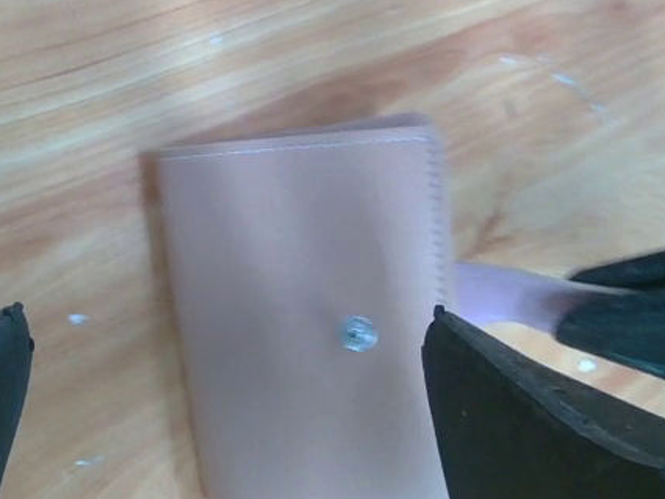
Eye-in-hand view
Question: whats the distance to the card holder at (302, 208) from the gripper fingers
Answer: Roughly 4.3cm.

